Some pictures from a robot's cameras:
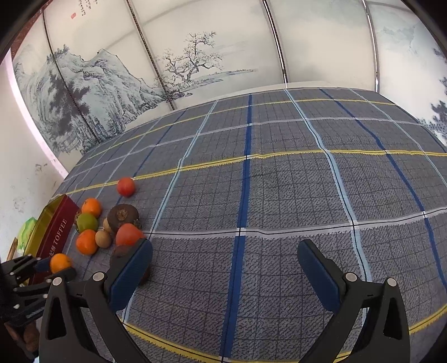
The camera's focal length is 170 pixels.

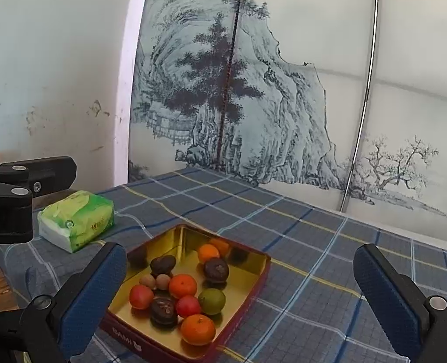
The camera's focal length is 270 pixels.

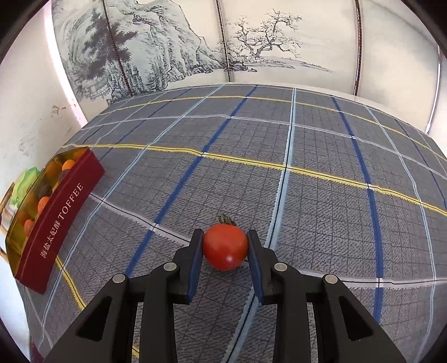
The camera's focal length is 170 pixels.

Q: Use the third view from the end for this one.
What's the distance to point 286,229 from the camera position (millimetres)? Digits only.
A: 138
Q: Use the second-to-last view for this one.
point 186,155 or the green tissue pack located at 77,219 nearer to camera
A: green tissue pack located at 77,219
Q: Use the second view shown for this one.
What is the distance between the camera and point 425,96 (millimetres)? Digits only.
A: 644
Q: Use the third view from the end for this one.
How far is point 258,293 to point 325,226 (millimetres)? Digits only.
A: 79
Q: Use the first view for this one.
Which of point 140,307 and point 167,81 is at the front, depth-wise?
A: point 140,307
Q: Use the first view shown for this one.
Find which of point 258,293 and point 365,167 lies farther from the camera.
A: point 365,167
